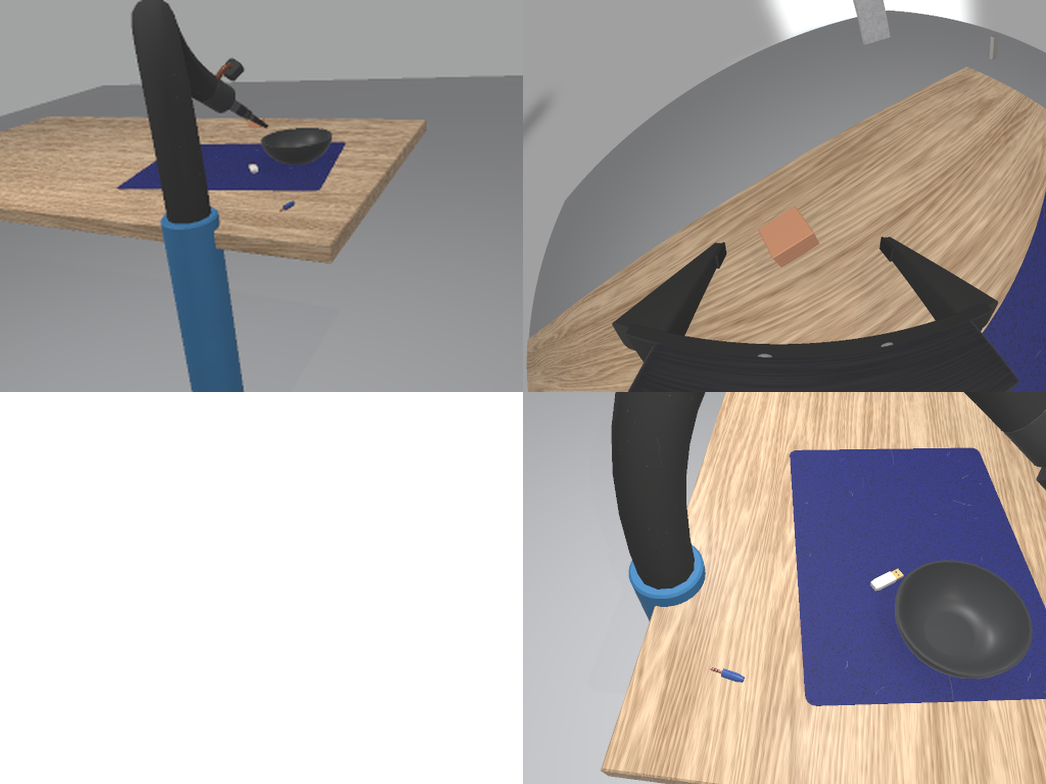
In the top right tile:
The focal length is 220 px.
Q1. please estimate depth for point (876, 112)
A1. 128 cm

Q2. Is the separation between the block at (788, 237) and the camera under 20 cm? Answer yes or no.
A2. Yes

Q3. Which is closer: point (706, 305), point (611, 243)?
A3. Point (706, 305)

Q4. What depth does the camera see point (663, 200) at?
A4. 150 cm

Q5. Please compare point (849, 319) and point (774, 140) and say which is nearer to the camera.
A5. Point (849, 319)

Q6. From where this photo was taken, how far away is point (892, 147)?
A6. 20 cm

